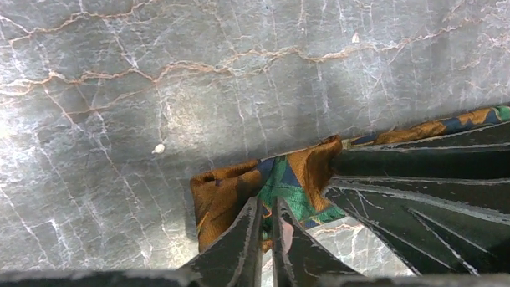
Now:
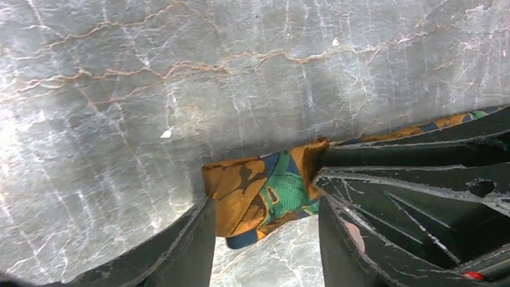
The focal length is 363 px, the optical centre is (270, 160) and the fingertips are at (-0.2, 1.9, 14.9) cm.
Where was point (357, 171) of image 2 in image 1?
[375, 182]
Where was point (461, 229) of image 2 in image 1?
[504, 257]
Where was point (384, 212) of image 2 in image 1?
[407, 232]
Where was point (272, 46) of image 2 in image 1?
[284, 43]
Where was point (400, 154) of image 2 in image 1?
[428, 159]
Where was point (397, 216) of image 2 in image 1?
[423, 236]
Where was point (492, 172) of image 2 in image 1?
out of view
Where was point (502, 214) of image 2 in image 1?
out of view
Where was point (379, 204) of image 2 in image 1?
[401, 222]
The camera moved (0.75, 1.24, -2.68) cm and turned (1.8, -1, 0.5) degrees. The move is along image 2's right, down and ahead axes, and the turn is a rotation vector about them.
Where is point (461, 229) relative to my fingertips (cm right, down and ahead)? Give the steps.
In image 1: (504, 257)
Lens distortion: small
Corrected for the turn = (504, 257) rotated by (-1.8, 1, -0.5) degrees = (516, 268)
Shift in x = 516 − 461 = 55 px
Pixels from centre = 516 − 270 = 246 px
Depth = (focal length × move right − pixels from centre × move ahead) ÷ shift = (363 × 0.75 − 246 × (-2.68)) ÷ 55 = (272.25 − (-659.28)) ÷ 55 = 931.53 ÷ 55 = 16.9 cm
Right of the camera = (x − centre x) × depth ÷ focal length = (461 − 270) × 16.9 ÷ 363 = 8.9 cm
Down from the camera = (y − centre y) × depth ÷ focal length = (229 − 160) × 16.9 ÷ 363 = 3.2 cm
From the fingertips = (right, down, depth) − fingertips = (8.9, 3.2, 16.9) − (-0.2, 1.9, 14.9) = (9.1, 1.3, 2.0) cm
Between the fingers? no
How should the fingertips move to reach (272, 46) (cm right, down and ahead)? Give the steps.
In image 1: (284, 43)
Lens distortion: small
Corrected for the turn = (284, 43) rotated by (-1.8, 1, -0.5) degrees = (289, 55)
Shift in x = 289 − 272 = 17 px
Pixels from centre = 289 − 270 = 19 px
Depth = (focal length × move right − pixels from centre × move ahead) ÷ shift = (363 × 0.75 − 19 × (-2.68)) ÷ 17 = (272.25 − (-50.92)) ÷ 17 = 323.17 ÷ 17 = 19.0 cm
Right of the camera = (x − centre x) × depth ÷ focal length = (272 − 270) × 19.0 ÷ 363 = 0.1 cm
Down from the camera = (y − centre y) × depth ÷ focal length = (46 − 160) × 19.0 ÷ 363 = -6.0 cm
From the fingertips = (right, down, depth) − fingertips = (0.1, -6.0, 19.0) − (-0.2, 1.9, 14.9) = (0.3, -7.9, 4.1) cm
Between the fingers? no
